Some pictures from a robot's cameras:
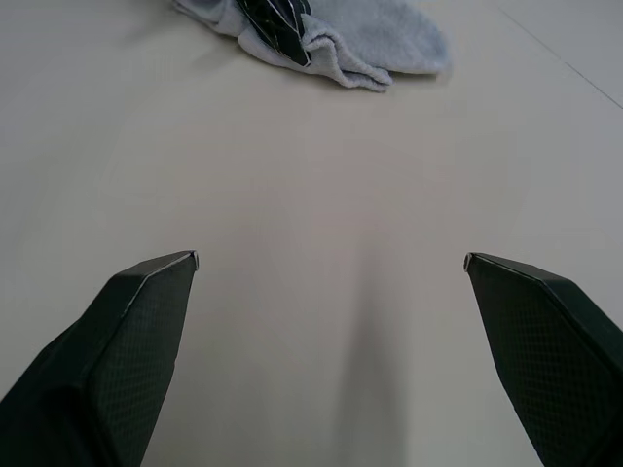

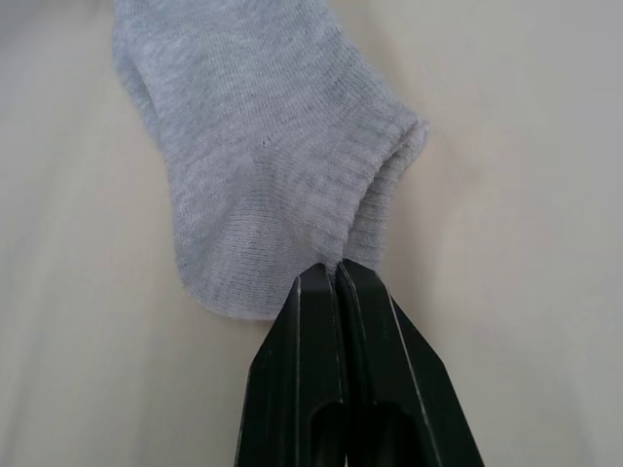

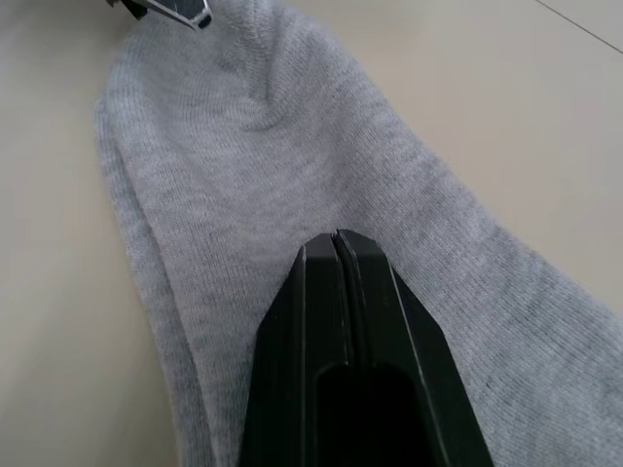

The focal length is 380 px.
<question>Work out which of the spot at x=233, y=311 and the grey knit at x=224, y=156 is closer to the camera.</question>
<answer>the spot at x=233, y=311</answer>
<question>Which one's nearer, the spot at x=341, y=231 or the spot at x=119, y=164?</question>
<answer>the spot at x=341, y=231</answer>
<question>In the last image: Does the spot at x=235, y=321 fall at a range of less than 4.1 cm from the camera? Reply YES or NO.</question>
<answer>NO</answer>
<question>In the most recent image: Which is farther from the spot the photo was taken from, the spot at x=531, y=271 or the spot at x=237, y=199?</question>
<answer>the spot at x=237, y=199</answer>
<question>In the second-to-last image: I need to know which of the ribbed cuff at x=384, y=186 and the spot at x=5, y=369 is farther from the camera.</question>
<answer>the spot at x=5, y=369</answer>
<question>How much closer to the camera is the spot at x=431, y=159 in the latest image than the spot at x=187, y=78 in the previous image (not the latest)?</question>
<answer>4.5 cm</answer>
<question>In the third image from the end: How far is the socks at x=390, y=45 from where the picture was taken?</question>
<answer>24.6 cm</answer>
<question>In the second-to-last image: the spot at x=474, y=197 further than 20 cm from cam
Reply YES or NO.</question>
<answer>NO</answer>
